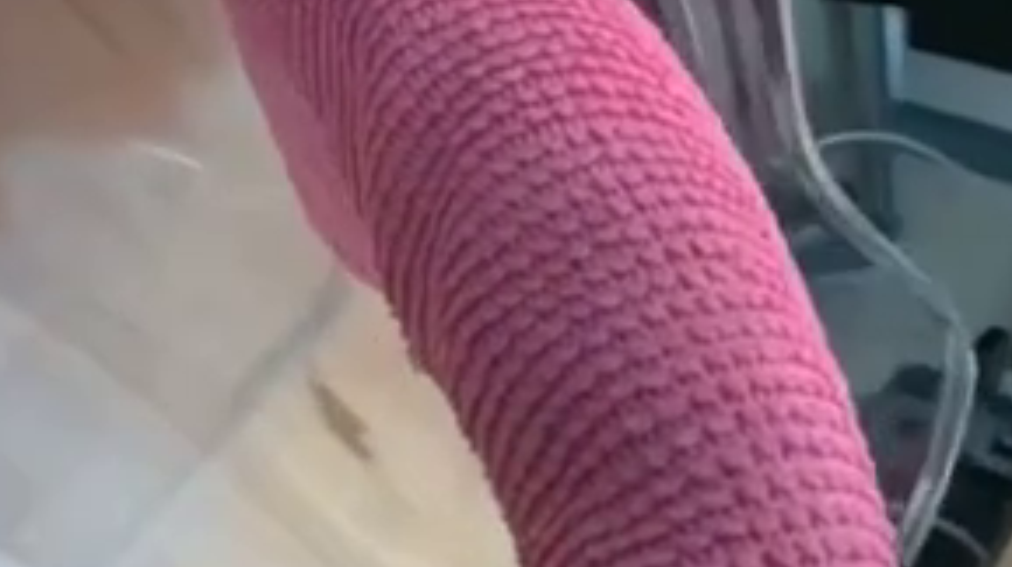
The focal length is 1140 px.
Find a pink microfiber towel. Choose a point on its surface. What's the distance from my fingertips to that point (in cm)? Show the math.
Where the fingertips would meet: at (723, 507), depth ≈ 10.9 cm
Pink microfiber towel: at (520, 169), depth ≈ 7.4 cm
Ahead = object depth - fingertip depth = 7.4 - 10.9 = -3.5 cm
Right of the fingertips ≈ -1.7 cm
Down from the fingertips ≈ -2.8 cm
Distance = √(ahead² + right² + down²) = √((-3.5)² + (-1.7)² + (-2.8)²) = 4.8 cm
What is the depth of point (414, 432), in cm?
24.1
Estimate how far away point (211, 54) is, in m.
0.167
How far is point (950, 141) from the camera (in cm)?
225.4
